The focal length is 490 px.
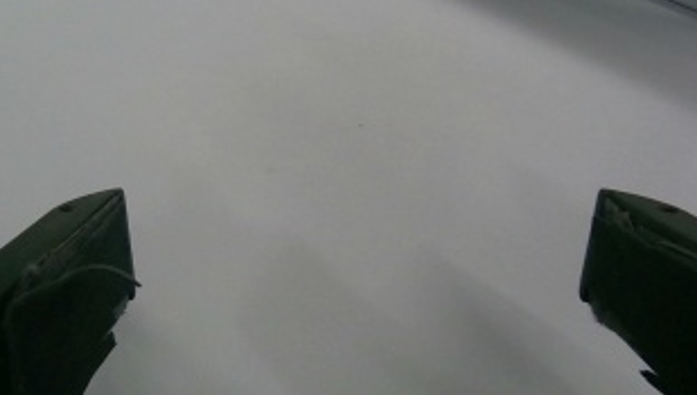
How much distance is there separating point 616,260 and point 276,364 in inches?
3.06

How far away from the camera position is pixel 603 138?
15.2cm

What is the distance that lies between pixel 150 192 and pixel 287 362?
0.063m

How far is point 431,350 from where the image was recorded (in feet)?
0.404

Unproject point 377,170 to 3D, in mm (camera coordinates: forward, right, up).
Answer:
(145, 8, 8)

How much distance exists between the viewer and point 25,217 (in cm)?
13.4

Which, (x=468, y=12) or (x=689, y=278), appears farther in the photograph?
(x=468, y=12)

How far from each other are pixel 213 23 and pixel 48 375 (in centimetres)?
13.6

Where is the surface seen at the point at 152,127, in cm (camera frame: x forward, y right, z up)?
(14.9, -6.2, 2.2)

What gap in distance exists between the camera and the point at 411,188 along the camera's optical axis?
0.467 feet

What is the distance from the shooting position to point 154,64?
16.0 cm

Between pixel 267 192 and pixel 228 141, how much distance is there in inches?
0.86

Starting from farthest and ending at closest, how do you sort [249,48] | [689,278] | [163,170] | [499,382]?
[249,48]
[163,170]
[499,382]
[689,278]

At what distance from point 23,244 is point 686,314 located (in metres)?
0.095

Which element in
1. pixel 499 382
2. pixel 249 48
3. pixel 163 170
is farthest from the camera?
pixel 249 48

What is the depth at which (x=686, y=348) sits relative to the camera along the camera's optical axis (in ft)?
0.243

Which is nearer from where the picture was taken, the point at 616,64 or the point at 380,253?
the point at 380,253

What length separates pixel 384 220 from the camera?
0.138m

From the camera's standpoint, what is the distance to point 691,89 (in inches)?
6.34

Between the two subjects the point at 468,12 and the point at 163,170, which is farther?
the point at 468,12

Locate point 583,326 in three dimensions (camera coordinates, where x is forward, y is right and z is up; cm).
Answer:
(12.7, 5.8, -3.2)

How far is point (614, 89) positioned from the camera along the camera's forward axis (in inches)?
6.31
